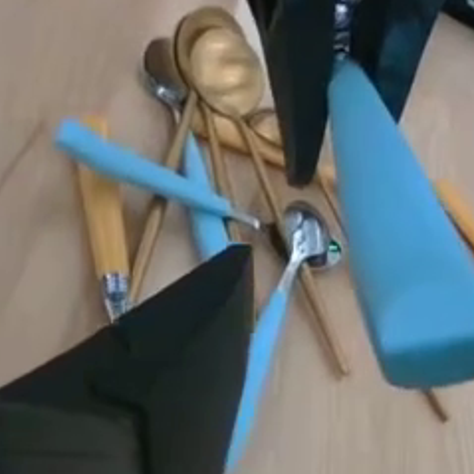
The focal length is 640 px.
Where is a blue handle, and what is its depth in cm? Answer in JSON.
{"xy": [112, 161], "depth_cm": 28.5}
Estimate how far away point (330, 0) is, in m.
0.138
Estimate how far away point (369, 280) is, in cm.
7.9
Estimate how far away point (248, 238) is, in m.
0.327
